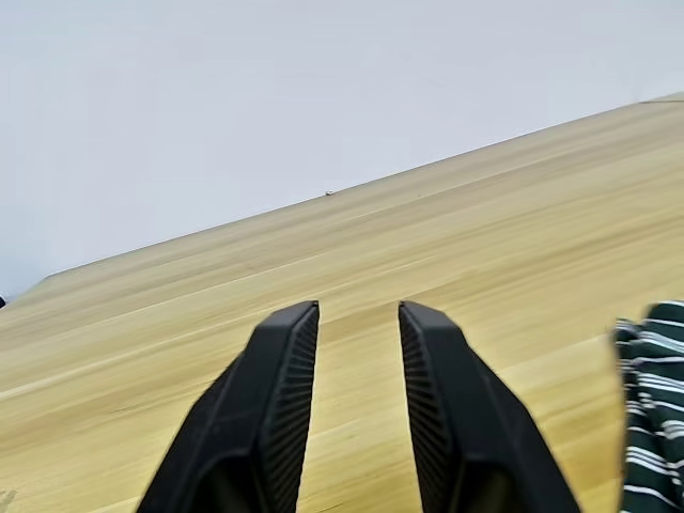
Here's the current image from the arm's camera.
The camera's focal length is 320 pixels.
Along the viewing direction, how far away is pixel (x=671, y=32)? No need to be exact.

approx. 67 cm

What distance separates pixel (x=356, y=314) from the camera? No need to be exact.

approx. 34 cm

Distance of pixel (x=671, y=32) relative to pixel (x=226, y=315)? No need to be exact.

approx. 107 cm

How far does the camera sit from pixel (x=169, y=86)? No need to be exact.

approx. 56 cm

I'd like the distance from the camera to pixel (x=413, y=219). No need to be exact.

approx. 53 cm

